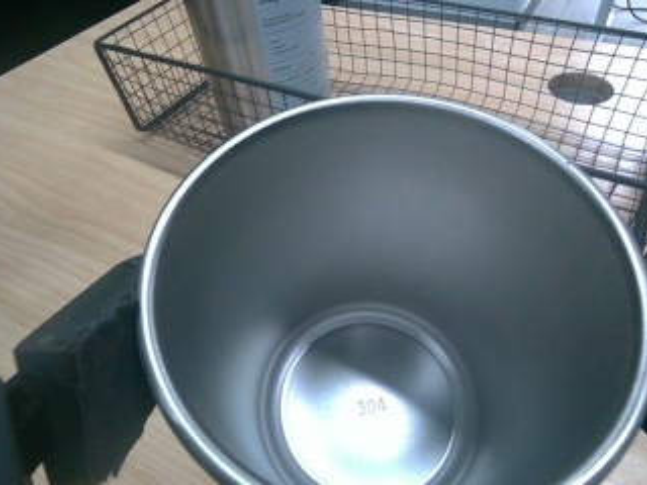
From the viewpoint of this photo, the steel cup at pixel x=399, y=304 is 11.7 centimeters away.
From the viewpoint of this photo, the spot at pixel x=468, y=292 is 10.0 centimeters away.
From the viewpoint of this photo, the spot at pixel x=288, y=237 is 9.9 centimeters away.
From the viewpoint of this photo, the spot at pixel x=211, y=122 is 37.5 centimeters away.
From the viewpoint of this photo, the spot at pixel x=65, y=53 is 50.9 centimeters away.
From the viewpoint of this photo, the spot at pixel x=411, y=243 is 10.4 centimeters away.
